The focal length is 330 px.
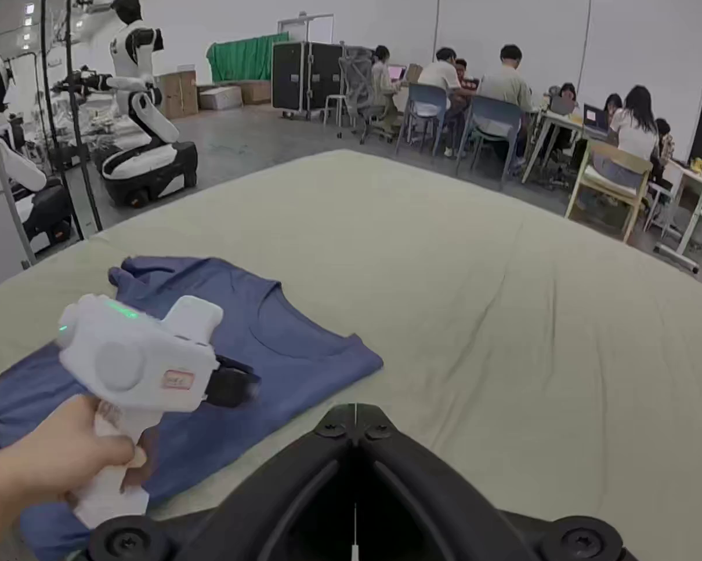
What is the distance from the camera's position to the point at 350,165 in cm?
127.2

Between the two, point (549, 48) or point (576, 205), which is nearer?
point (576, 205)

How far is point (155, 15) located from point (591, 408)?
372.32 inches

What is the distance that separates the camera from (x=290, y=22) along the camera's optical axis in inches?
242.27

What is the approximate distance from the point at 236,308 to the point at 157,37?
2.176 meters

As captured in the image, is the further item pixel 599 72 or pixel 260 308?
pixel 599 72

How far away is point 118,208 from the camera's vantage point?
2.031 m

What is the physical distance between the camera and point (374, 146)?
3.667m

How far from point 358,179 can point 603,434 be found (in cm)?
103.7

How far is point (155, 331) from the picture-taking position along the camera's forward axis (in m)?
0.221

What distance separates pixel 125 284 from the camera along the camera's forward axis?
54.7 centimetres

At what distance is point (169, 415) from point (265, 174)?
3.159 feet

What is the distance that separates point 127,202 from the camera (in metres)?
1.943

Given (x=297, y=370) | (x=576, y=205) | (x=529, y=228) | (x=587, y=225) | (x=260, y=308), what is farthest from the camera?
(x=576, y=205)

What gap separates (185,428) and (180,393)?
0.572 ft

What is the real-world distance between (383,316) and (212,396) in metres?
0.330

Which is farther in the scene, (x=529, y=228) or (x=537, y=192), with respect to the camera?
(x=537, y=192)

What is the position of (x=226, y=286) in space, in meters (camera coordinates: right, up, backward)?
(-0.236, -0.012, -0.599)

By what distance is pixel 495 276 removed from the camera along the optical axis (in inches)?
26.48

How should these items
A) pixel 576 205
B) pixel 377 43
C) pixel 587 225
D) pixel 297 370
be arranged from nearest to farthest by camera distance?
pixel 297 370 → pixel 587 225 → pixel 576 205 → pixel 377 43

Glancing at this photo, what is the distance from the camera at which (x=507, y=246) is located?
0.794 metres

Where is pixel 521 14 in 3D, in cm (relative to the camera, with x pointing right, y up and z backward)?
(276.0, 430.7, -371.4)

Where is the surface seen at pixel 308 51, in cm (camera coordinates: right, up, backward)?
(-65.3, 350.1, -424.1)
